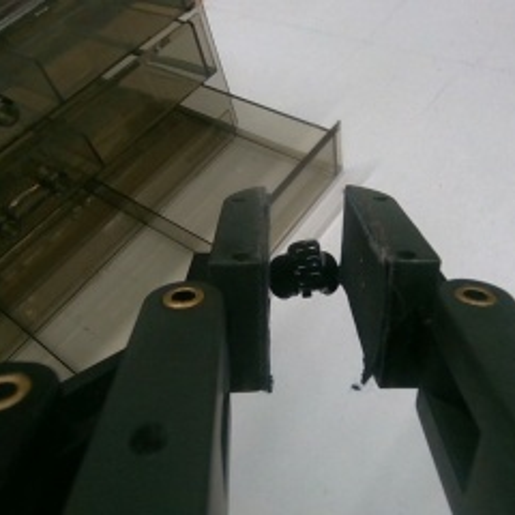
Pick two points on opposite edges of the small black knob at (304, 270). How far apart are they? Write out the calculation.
True size: about 1.2 cm
Edges: (304, 241), (304, 297)
Apparent size = 297 - 241 = 56 px
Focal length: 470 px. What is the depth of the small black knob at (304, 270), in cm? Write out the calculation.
Distance = focal length * true size / apparent size = 470 * 1.2 / 56 = 10.1 cm
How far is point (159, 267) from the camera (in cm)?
21.6
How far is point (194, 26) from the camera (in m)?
0.218
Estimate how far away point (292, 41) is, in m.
0.314
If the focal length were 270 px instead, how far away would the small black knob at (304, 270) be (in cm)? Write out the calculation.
Distance = focal length * true size / apparent size = 270 * 1.2 / 56 = 5.8 cm
